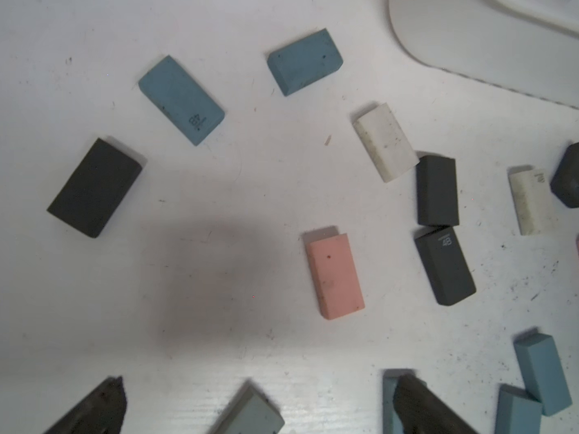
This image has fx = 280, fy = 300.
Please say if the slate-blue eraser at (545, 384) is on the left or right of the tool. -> Right
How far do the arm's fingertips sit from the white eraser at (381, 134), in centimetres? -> 16.1 cm
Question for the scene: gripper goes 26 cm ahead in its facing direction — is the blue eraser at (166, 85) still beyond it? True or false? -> False
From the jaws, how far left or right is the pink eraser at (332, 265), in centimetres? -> Right by 4.6 cm
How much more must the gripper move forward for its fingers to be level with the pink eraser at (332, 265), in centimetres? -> 7.5 cm
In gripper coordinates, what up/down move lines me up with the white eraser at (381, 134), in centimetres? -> Up by 6.0 cm
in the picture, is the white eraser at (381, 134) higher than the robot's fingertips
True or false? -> True
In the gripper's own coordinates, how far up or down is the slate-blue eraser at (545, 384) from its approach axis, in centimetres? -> Down by 8.0 cm
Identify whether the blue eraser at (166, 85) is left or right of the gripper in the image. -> Left
